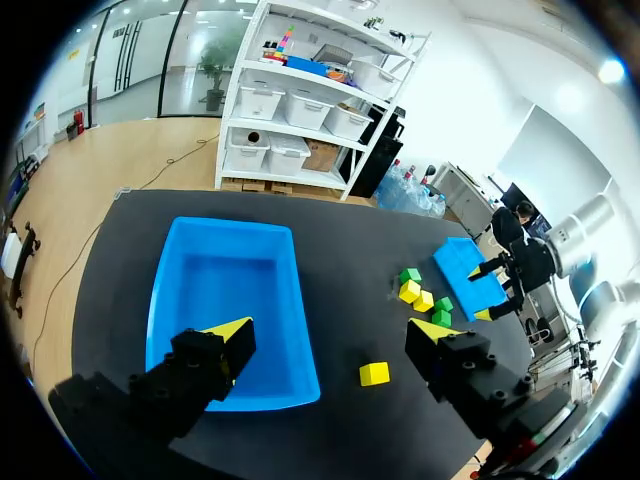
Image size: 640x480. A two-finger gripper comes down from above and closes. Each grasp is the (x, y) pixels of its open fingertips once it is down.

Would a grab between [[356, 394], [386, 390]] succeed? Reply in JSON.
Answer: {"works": false, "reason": "slips"}

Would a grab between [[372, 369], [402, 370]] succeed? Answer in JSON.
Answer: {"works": false, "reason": "finger_hits_object"}

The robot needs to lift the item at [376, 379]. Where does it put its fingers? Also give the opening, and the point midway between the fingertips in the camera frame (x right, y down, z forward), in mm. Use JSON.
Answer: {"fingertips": [[361, 399], [379, 353]], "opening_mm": 80, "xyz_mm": [59, 187, 255]}

